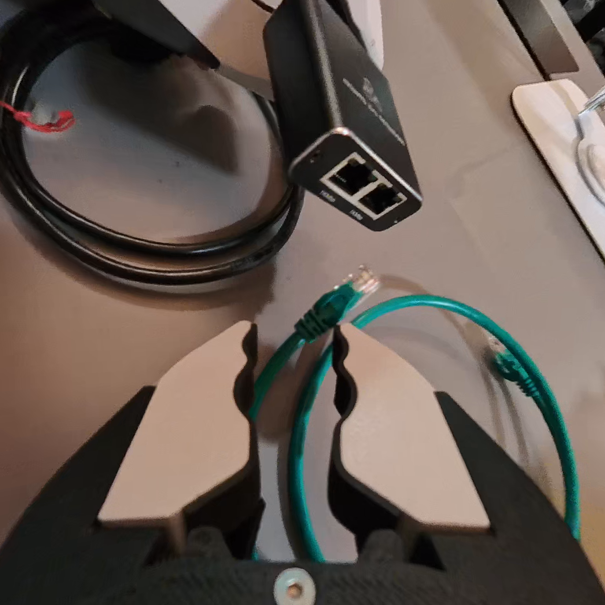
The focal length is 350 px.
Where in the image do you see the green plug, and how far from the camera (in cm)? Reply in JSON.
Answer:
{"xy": [324, 310], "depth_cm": 13.9}

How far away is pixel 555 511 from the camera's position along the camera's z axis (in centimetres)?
6.2

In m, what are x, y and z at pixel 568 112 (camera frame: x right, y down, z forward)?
(0.275, -0.192, 0.401)

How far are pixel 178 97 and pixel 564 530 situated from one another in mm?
218

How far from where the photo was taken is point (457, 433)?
3.13 inches

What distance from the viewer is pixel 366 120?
0.111 metres

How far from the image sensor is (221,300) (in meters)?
0.157

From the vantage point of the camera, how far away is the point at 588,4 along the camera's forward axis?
8.309ft

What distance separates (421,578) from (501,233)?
27.6 centimetres

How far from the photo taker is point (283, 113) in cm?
11.1

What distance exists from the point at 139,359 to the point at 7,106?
0.102 m

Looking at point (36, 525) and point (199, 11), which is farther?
point (199, 11)

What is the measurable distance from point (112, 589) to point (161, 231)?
136mm

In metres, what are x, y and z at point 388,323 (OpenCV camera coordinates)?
(0.047, 0.013, 0.194)

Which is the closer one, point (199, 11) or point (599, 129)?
point (199, 11)

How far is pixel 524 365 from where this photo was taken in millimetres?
204

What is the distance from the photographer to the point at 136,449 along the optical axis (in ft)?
0.236
